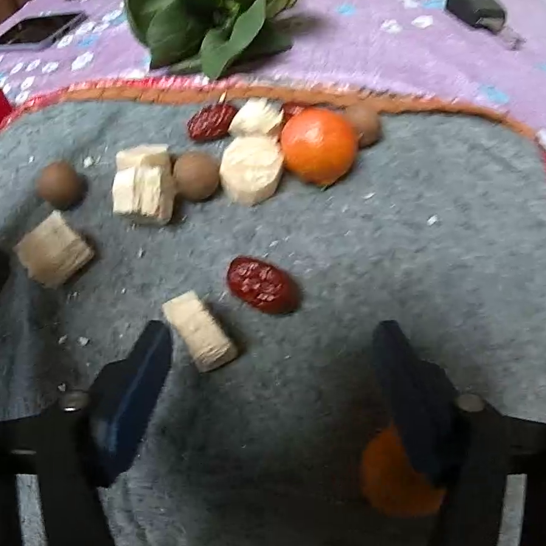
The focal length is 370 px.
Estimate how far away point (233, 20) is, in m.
0.226
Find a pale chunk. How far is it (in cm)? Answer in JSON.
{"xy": [202, 331], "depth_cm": 12.0}
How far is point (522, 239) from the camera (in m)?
0.147
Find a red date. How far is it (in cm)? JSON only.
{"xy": [264, 285], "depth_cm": 13.5}
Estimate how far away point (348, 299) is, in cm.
14.4
